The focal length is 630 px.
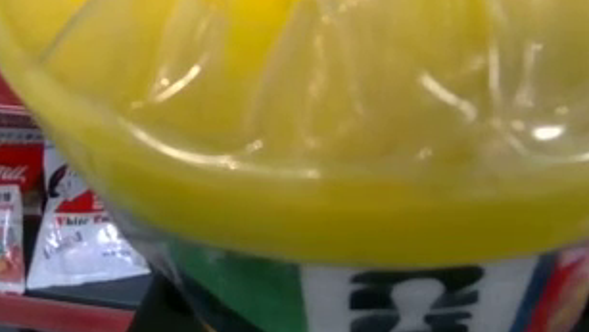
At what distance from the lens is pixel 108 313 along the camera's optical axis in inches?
27.24

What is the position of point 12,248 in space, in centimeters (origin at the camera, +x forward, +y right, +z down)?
(71.0, -31.2, 9.1)

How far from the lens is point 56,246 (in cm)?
70.1

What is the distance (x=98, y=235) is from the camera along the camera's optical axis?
0.70 meters

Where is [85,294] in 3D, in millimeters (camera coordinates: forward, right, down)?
(695, -226, 139)

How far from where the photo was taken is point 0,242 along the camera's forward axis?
0.71 metres

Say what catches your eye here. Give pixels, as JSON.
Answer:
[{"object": "film-wrapped yellow-lidded tube", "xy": [415, 91]}]

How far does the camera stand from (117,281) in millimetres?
694

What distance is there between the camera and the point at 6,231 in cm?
71.3

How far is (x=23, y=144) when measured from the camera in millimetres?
758

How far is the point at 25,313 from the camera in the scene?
71.4 cm
